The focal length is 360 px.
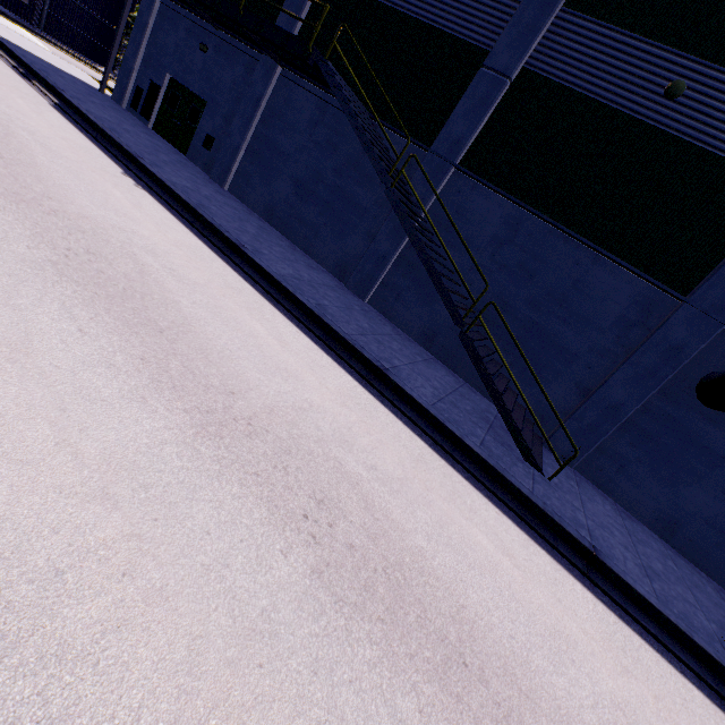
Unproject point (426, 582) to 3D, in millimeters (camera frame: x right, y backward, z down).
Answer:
(679, -3844, 2336)

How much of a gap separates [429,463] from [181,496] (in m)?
4.08

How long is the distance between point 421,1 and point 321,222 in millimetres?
7122

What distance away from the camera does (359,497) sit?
14.3 ft

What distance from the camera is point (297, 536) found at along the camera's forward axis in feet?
11.1

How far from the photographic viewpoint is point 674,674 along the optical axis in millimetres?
5117

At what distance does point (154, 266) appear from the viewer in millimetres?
6227

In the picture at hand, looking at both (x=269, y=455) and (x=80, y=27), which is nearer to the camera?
(x=269, y=455)

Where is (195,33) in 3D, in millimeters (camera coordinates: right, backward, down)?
(-6972, -15125, -13731)

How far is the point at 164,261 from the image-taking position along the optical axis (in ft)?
21.8

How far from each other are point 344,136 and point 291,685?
1419 cm

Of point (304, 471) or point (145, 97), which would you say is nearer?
point (304, 471)

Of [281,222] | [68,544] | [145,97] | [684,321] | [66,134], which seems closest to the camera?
[68,544]

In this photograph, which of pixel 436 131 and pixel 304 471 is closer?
pixel 304 471

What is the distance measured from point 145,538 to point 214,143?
16.9m

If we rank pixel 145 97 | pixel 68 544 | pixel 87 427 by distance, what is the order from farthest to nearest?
1. pixel 145 97
2. pixel 87 427
3. pixel 68 544

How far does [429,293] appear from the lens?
38.1 ft

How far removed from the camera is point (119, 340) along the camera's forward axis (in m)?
4.20

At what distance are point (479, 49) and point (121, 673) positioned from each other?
14.5 meters

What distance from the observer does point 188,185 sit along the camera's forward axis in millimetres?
11688

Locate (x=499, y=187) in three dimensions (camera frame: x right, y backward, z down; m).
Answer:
(3.96, -10.52, -5.08)

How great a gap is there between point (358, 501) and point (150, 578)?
91.1 inches

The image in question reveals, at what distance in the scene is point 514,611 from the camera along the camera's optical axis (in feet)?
14.0
